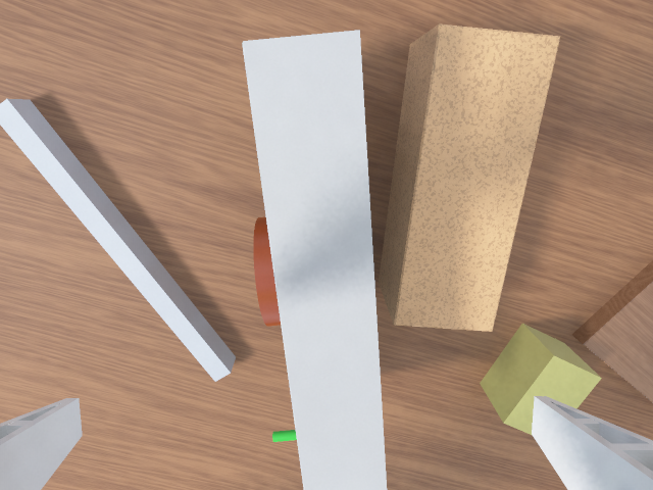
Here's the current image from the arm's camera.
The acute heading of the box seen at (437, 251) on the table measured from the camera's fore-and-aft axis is 9 deg.
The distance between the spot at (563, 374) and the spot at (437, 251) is 5 inches.
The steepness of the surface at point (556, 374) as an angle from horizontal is 0 deg.
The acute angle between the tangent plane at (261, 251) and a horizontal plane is 40 deg.
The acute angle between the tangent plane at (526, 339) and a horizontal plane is 90 deg.
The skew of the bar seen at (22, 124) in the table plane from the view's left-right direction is 58 deg.
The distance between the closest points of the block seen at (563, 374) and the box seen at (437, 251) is 2 inches.
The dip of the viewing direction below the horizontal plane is 72 deg.
